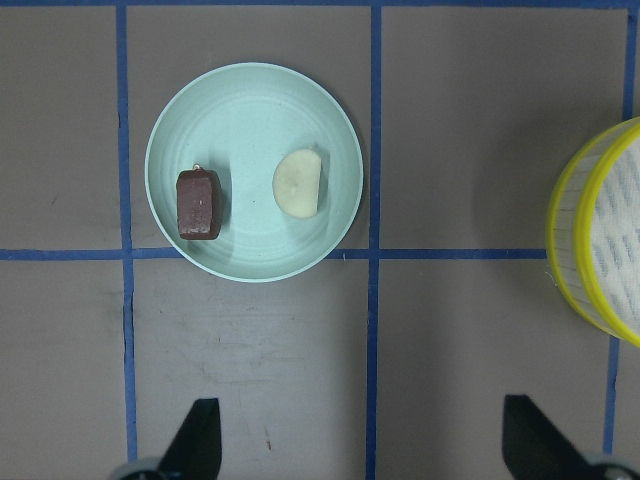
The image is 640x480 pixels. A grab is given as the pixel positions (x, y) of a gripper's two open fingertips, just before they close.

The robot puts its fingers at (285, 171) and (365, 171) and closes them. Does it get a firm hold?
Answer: No

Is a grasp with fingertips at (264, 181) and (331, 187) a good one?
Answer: Yes

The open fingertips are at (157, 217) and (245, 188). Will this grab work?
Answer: No

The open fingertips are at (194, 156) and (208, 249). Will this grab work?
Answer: Yes

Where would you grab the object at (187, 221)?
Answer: [[174, 202], [235, 202]]

